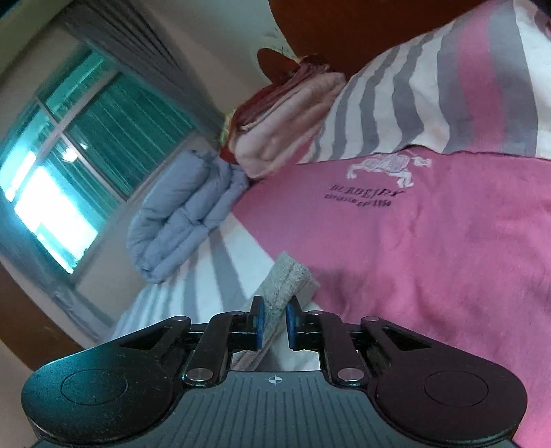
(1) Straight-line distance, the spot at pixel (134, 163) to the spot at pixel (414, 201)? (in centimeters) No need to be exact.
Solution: Roughly 183 centimeters.
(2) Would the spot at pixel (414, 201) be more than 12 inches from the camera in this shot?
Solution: No.
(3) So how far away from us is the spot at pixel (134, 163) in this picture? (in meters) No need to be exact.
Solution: Roughly 1.57 meters.
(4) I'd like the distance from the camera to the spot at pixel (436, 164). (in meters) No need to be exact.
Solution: Roughly 0.25 meters.
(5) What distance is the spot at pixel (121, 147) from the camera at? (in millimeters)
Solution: Roughly 1518 millimeters.
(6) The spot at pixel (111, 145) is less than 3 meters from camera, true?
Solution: Yes.
